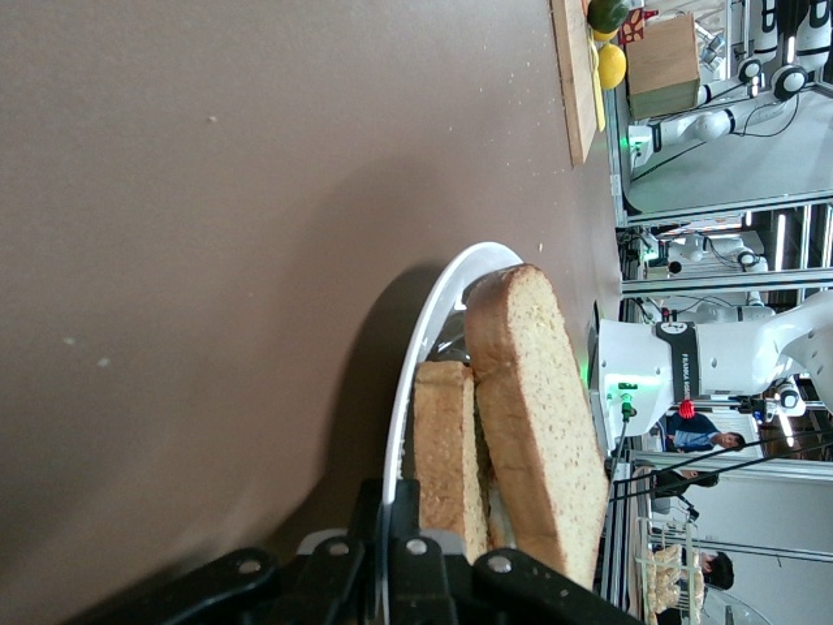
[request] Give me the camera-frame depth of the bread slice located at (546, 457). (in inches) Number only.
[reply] 7.4
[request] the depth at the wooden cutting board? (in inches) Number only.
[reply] 28.3
